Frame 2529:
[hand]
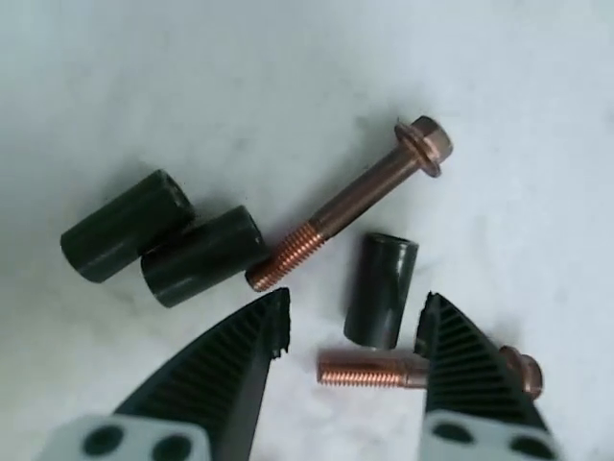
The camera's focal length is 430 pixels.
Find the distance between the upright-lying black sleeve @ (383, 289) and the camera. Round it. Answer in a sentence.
The upright-lying black sleeve @ (383, 289) is at a depth of 0.13 meters.
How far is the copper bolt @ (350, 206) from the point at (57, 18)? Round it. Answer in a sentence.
Going straight from the copper bolt @ (350, 206) to the point at (57, 18) covers 0.10 meters.
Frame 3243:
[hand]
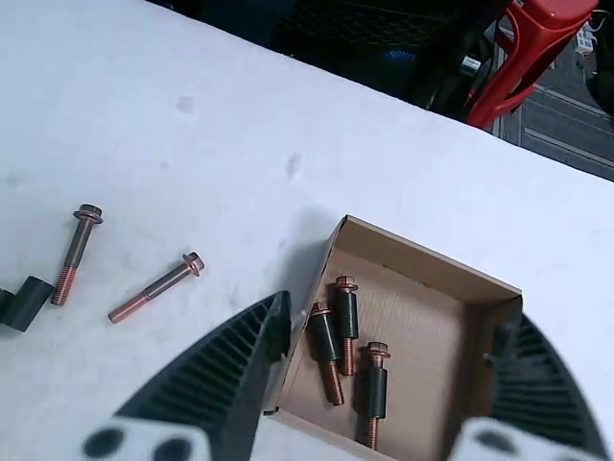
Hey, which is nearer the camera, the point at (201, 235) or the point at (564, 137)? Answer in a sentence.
In the depth comparison of the point at (201, 235) and the point at (564, 137), the closer one is the point at (201, 235).
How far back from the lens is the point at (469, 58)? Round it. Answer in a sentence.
The point at (469, 58) has a depth from the camera of 0.66 meters.
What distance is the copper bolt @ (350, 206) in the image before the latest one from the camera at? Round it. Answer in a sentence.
The copper bolt @ (350, 206) in the image before the latest one sits 0.13 meters from the camera.
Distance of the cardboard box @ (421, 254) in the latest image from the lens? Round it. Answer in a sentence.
Measured from the camera, the cardboard box @ (421, 254) in the latest image is 0.33 meters away.
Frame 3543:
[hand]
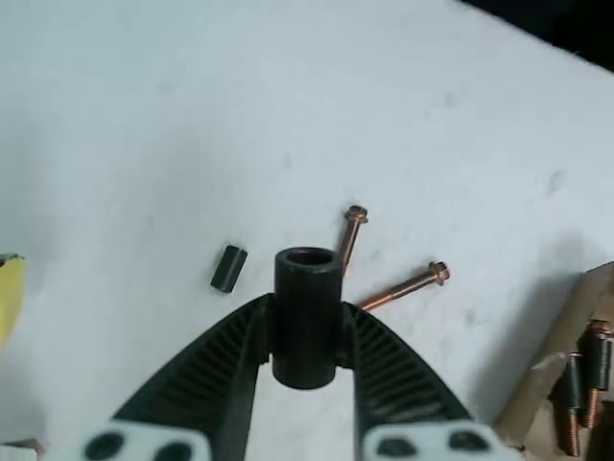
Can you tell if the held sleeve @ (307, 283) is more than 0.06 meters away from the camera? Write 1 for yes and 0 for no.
1
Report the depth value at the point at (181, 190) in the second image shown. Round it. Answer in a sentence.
The camera sees the point at (181, 190) in the second image shown at a depth of 0.35 meters.
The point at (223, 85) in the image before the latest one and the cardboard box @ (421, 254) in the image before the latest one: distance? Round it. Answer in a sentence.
The cardboard box @ (421, 254) in the image before the latest one lies at a distance from the point at (223, 85) in the image before the latest one of about 0.24 meters.
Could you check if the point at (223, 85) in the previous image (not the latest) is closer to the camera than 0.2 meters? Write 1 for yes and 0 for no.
0
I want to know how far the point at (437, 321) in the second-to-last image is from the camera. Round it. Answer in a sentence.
The point at (437, 321) in the second-to-last image has a depth from the camera of 0.36 meters.
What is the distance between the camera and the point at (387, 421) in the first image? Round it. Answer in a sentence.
Looking through the camera, the point at (387, 421) in the first image is about 0.15 meters away.
